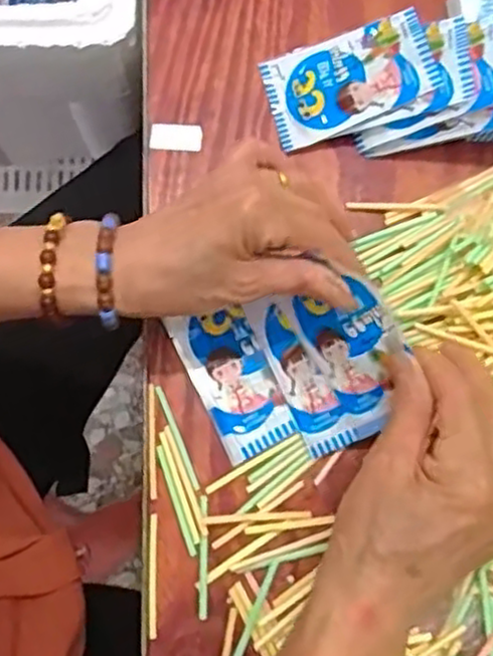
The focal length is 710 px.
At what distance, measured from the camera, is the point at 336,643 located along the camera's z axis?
318mm

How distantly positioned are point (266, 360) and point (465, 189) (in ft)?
0.535

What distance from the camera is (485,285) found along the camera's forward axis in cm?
41.4

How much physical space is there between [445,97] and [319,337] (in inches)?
6.40

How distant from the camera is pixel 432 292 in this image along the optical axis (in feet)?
1.396

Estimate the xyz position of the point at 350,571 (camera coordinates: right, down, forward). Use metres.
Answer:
(0.045, 0.104, 0.323)

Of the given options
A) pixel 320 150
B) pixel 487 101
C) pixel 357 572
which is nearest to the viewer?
pixel 357 572

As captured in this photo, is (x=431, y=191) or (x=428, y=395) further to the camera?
(x=431, y=191)

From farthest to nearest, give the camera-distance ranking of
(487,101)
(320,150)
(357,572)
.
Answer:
(320,150)
(487,101)
(357,572)

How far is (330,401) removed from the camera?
16.06 inches

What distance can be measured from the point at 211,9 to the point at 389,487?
332mm

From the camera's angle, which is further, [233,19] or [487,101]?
[233,19]

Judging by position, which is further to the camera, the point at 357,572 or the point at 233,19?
the point at 233,19

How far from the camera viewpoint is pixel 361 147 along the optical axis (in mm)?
442

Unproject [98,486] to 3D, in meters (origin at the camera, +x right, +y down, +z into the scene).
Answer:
(-0.203, 0.214, 1.004)

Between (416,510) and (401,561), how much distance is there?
0.023 metres

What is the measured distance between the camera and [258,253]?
13.72 inches

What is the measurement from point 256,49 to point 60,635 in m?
0.376

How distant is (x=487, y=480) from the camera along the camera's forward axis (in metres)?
0.312

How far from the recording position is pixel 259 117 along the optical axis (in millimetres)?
452

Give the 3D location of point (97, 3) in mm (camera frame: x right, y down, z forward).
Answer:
(-97, -210, 441)

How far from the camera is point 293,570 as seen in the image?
405mm

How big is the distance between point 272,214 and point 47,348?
0.276m
